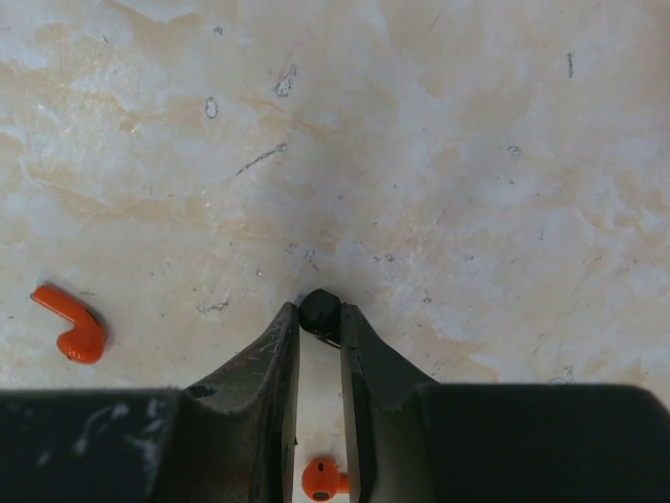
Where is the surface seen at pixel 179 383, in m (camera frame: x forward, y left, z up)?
(0.159, 0.060, -0.050)

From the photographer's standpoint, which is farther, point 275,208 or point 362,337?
point 275,208

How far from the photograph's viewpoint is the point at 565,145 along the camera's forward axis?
0.137 meters

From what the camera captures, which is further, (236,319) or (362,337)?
(236,319)

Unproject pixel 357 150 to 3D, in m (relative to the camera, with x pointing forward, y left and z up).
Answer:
(0.136, -0.007, 0.034)

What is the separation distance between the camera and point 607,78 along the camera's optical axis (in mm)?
132

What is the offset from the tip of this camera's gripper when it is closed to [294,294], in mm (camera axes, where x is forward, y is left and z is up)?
(1, 11, 6)

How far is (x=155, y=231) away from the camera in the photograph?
141 millimetres

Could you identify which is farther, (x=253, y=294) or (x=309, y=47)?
(x=253, y=294)

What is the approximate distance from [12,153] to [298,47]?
3.91 inches

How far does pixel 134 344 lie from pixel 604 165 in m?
0.181

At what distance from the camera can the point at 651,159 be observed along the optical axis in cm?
14.0

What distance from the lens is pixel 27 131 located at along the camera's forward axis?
130mm

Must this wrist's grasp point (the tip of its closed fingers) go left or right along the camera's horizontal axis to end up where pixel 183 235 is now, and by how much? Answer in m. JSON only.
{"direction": "left", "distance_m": 0.049}

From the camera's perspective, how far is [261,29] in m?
0.124

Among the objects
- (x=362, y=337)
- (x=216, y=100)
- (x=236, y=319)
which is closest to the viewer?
(x=362, y=337)

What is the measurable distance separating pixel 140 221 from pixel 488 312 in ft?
0.425

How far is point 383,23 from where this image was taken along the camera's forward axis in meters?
0.125

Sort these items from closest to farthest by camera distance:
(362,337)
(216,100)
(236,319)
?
(362,337) → (216,100) → (236,319)

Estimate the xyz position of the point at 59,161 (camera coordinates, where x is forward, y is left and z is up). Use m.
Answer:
(0.133, 0.091, 0.031)

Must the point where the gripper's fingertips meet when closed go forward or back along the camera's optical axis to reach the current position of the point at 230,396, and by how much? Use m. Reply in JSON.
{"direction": "back", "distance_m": 0.079}

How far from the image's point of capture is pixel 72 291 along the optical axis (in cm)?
14.6

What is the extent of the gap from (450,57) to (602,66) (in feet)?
0.163

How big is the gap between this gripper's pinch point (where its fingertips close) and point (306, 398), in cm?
4.0

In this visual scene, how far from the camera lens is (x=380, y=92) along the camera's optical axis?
0.429ft

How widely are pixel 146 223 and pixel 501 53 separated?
0.130 metres

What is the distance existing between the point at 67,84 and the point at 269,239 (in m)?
0.079
